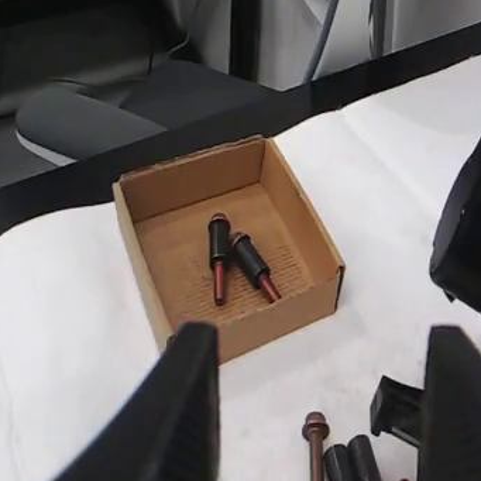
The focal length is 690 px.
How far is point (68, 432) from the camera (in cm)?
39.9
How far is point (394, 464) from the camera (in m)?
0.402
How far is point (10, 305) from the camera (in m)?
0.458
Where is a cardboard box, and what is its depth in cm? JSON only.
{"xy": [167, 202], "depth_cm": 52.0}
